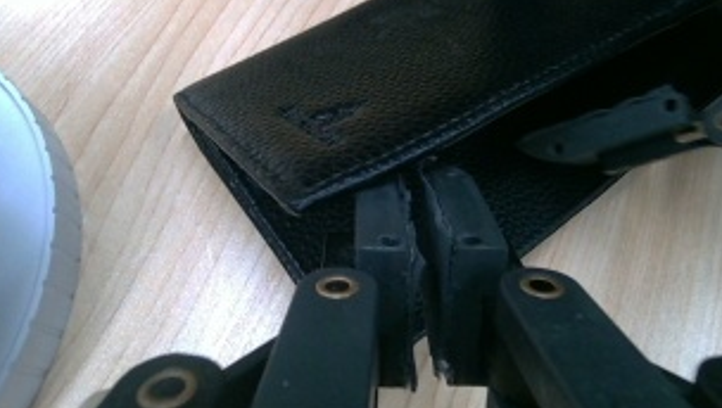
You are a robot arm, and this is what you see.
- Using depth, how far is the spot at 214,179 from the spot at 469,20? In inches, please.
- 3.5in
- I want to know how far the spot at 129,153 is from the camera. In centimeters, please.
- 16.1cm
